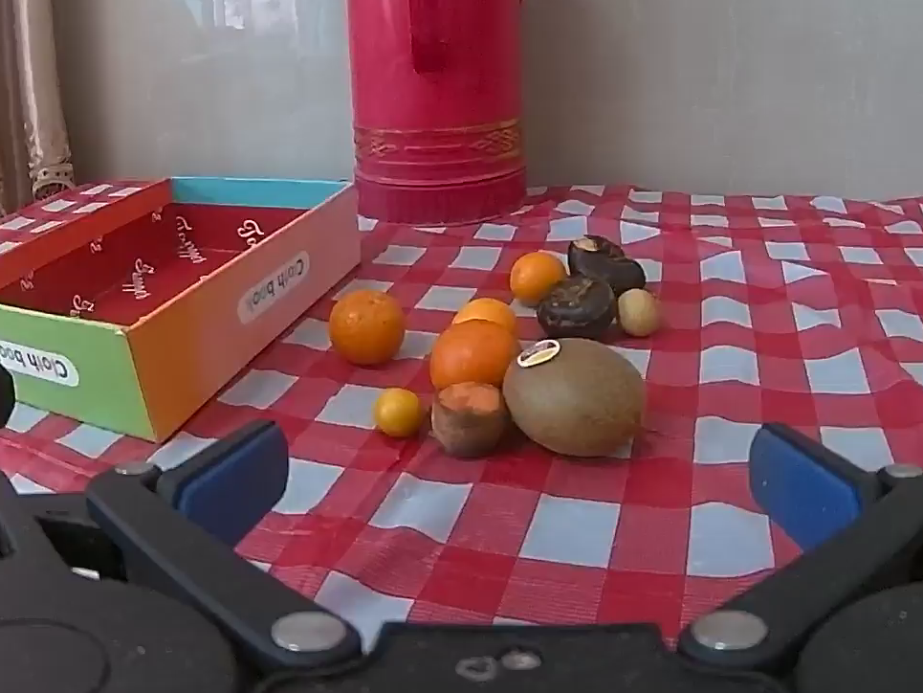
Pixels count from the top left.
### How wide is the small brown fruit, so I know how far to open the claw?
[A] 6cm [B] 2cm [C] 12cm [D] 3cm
[D] 3cm

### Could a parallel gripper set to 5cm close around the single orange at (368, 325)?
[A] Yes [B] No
[A] Yes

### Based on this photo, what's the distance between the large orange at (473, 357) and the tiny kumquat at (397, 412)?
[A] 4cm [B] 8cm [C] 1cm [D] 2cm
[A] 4cm

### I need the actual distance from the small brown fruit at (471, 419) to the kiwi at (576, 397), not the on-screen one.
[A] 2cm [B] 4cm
[B] 4cm

